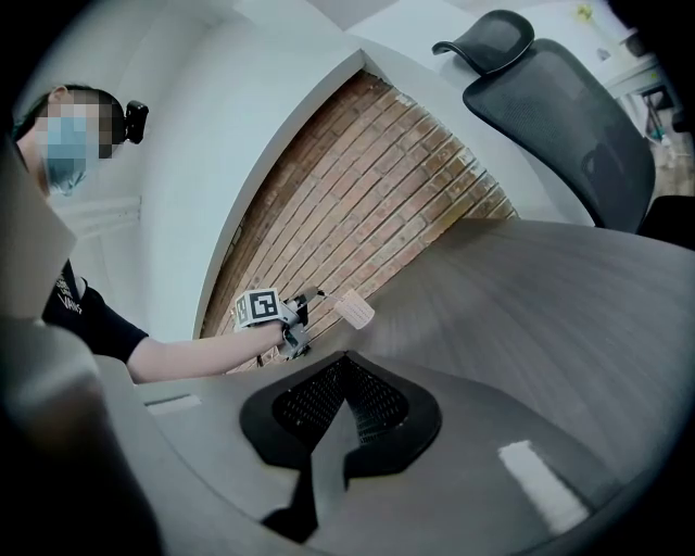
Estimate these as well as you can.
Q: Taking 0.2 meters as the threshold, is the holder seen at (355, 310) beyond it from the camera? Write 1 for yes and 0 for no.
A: 1
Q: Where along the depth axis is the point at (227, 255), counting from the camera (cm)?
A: 82.5 centimeters
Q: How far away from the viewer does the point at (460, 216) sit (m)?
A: 0.503 meters
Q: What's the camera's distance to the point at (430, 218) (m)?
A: 0.535 meters
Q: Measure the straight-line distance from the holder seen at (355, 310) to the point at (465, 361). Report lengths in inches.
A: 13.4 inches
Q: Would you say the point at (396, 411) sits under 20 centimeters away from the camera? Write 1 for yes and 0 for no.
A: 1
